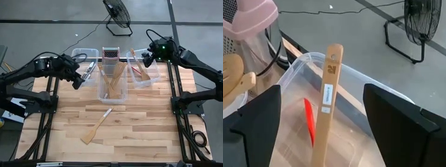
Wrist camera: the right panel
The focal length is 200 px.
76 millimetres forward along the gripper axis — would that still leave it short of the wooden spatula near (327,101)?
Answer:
yep
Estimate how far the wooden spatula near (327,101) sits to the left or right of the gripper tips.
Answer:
I need to move sideways to line up with the wooden spatula near (327,101), and the move is 1.8 centimetres right.
